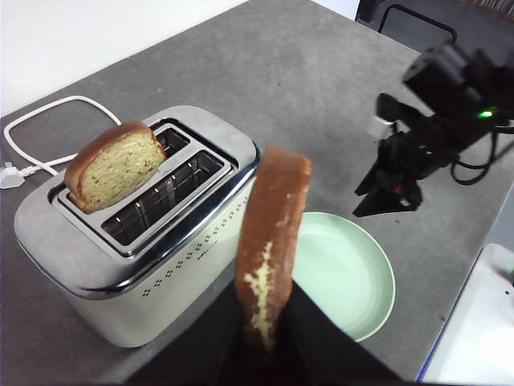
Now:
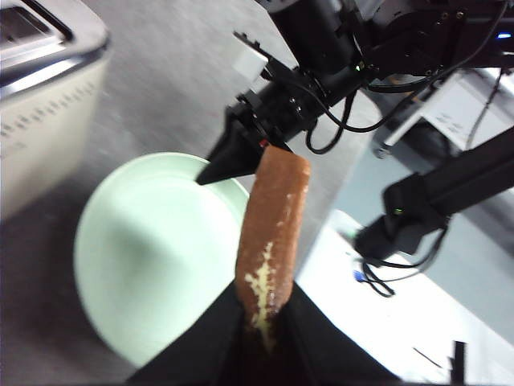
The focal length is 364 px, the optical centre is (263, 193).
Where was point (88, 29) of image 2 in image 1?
[246, 154]
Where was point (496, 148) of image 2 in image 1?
out of view
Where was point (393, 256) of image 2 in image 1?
out of view
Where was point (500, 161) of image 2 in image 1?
out of view
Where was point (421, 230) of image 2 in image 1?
out of view
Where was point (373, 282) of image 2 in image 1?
out of view
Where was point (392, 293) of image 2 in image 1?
out of view
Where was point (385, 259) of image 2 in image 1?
out of view
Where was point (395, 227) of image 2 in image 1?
out of view
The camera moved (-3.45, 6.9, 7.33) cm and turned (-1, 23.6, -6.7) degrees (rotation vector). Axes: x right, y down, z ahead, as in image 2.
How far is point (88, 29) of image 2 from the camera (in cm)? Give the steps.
Same point in image 1: (246, 154)
Lens distortion: small
Without the rotation = (246, 154) rotated by (1, -23.6, 6.7) degrees = (89, 131)
Parallax in y = 131 - 29 = 102 px
Pixels from centre = 131 - 193 = -62 px
Depth = (focal length · move down - pixels from centre · move ahead) / parallax = (364 · 6.9 - (-62) · 7.33) / 102 = (2511.6 - (-454.46)) / 102 = 2966.06 / 102 = 29.1 cm
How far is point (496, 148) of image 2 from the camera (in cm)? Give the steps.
Same point in image 1: out of view, so can't triangulate
Depth by eye ≈ 43.4 cm
